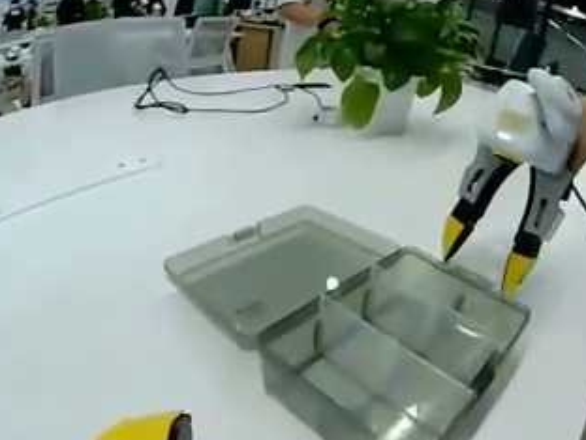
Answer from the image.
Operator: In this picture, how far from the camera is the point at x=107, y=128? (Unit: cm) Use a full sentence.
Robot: The distance between the camera and the point at x=107, y=128 comes out to 67.8 cm.
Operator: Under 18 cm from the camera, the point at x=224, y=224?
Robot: no
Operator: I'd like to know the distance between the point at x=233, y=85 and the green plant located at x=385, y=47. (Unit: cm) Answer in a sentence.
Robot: The vector from the point at x=233, y=85 to the green plant located at x=385, y=47 has a length of 52.1 cm.
